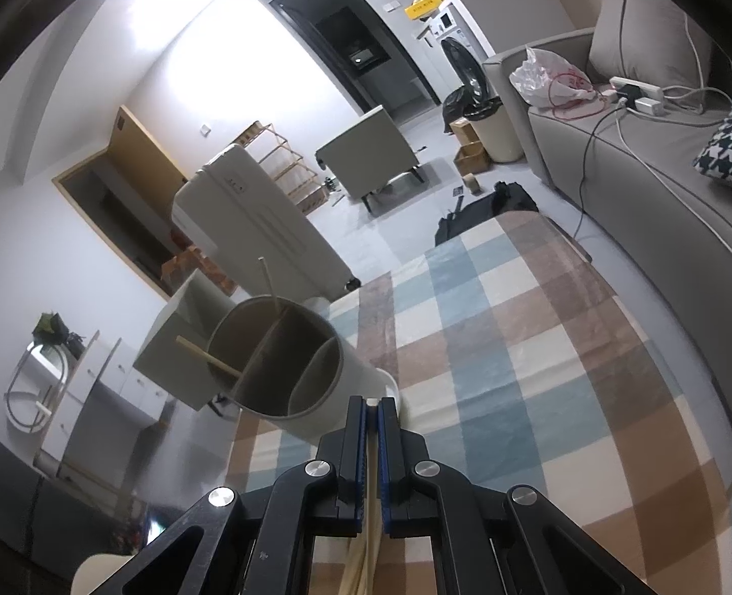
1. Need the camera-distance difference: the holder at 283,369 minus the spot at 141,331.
approximately -1.682 meters
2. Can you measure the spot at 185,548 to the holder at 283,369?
approximately 0.237 meters
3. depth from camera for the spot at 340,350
approximately 0.259 meters
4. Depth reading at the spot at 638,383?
approximately 0.175 meters
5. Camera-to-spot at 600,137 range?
approximately 0.419 meters
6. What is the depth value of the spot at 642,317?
approximately 0.464 meters
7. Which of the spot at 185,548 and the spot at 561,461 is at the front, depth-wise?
the spot at 185,548
